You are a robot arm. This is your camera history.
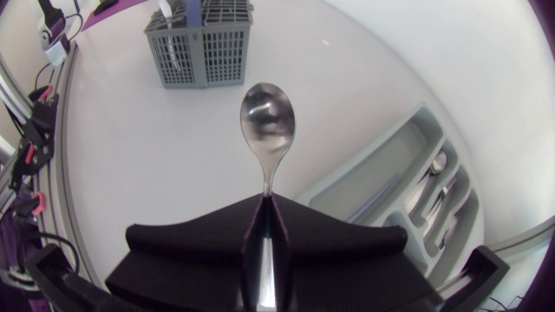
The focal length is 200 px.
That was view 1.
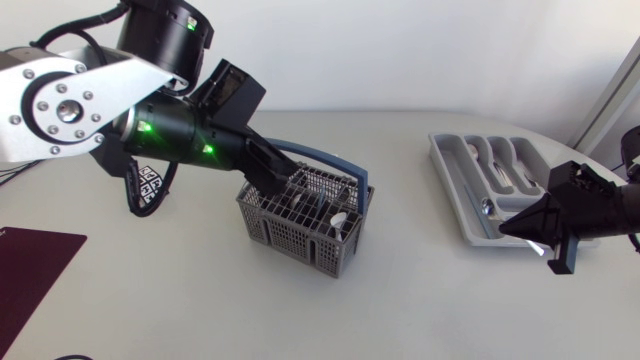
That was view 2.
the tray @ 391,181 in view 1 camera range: 28 cm.
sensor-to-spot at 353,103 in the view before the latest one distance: 34 cm.
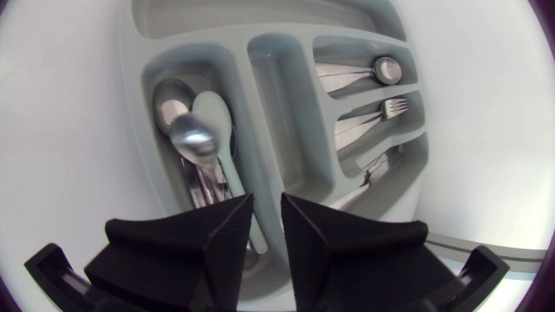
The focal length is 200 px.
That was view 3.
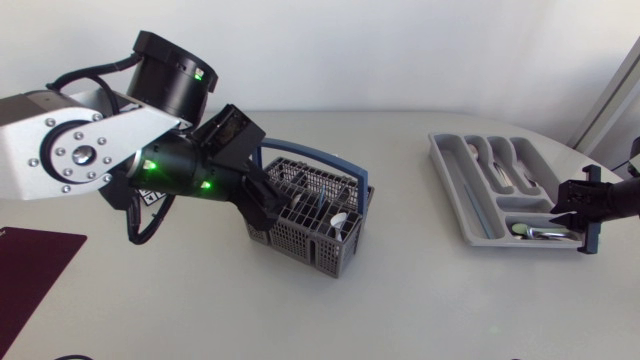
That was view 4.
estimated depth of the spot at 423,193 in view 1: 27 cm.
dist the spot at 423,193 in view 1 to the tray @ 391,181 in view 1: 8 cm.
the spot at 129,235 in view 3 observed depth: 4 cm.
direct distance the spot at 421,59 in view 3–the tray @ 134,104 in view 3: 61 cm.
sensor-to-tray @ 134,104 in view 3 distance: 9 cm.
